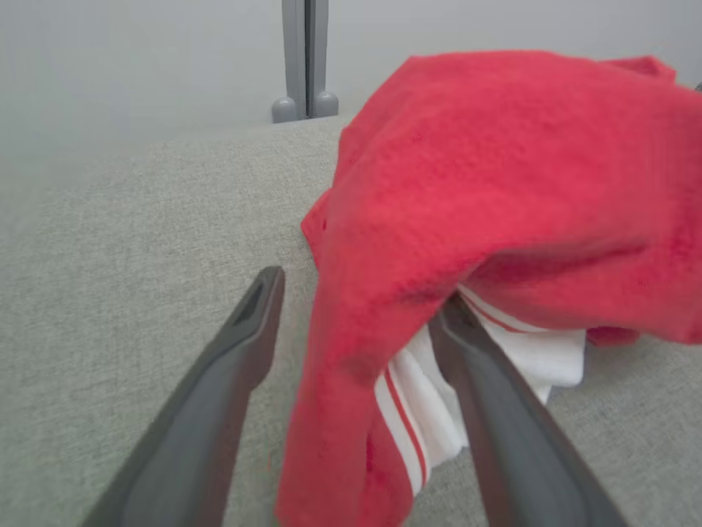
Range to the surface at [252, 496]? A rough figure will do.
0.12m
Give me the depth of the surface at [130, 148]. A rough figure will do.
0.25m
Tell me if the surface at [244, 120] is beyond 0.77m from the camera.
no
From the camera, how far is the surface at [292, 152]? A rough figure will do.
0.24m
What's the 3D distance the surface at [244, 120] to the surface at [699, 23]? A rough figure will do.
0.90m
